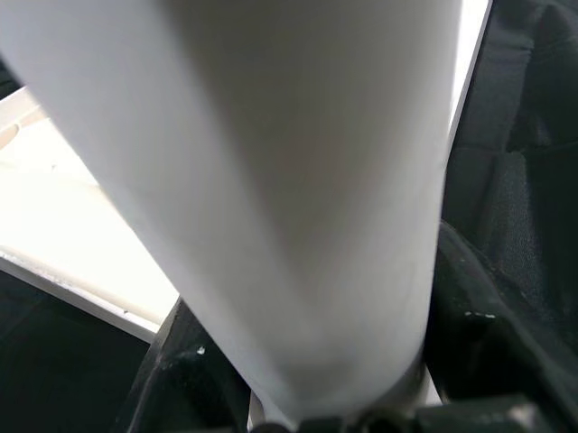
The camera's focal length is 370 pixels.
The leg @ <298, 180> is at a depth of 0.05 m.
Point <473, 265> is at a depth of 0.06 m.
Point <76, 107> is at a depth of 0.05 m.
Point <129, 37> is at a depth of 0.04 m.
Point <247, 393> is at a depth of 0.06 m.
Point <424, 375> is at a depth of 0.07 m.
